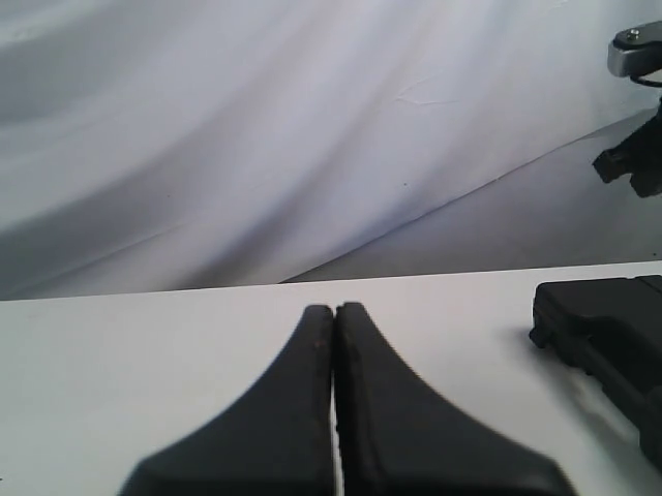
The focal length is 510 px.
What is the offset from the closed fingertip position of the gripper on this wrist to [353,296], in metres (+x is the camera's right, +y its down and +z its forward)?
(0.029, 0.060, 0.539)

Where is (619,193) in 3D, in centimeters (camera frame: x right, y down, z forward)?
(56.9, -6.1, 100.9)

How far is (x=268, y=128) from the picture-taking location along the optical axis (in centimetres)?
91.2

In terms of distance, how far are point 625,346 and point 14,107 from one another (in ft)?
3.135

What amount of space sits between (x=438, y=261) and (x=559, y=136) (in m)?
0.327

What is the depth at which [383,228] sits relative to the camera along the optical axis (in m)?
0.993

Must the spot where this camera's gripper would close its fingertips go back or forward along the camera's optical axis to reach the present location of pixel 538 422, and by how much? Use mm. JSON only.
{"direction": "forward", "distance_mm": 309}

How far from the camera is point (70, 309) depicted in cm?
67.3

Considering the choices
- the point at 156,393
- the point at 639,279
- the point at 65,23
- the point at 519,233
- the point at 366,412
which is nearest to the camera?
the point at 366,412

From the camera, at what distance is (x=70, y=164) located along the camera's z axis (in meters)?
0.907

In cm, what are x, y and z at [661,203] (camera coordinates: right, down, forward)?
(65.9, -4.4, 102.0)

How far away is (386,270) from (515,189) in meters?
0.296

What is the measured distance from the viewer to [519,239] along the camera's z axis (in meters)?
1.030

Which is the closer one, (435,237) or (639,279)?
(639,279)

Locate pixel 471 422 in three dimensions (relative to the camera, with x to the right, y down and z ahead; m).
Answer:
(0.019, 0.027, 0.070)

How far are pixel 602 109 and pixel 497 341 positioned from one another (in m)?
0.622

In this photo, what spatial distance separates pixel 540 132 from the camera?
95.9 cm

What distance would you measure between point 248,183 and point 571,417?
0.661 metres

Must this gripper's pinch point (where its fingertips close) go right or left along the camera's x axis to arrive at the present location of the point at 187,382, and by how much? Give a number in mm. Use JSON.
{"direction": "left", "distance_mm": 141}

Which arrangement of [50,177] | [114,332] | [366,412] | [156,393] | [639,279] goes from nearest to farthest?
[366,412] < [156,393] < [639,279] < [114,332] < [50,177]

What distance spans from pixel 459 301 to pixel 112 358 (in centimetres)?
40.7

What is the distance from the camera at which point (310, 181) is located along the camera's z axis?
948 millimetres

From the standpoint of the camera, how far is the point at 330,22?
873mm

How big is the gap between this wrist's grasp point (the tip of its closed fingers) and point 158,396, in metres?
0.424

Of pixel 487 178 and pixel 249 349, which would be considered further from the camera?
pixel 487 178

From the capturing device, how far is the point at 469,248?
3.368 feet

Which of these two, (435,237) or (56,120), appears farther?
(435,237)
